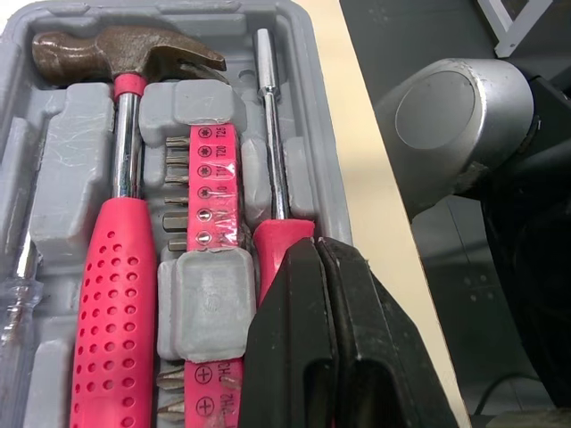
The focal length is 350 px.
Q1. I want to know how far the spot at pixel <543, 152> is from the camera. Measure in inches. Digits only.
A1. 8.2

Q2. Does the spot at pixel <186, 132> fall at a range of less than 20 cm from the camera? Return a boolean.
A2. True

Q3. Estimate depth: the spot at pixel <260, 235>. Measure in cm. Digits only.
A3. 10.8

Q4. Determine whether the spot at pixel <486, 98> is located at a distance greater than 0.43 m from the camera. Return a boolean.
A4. False

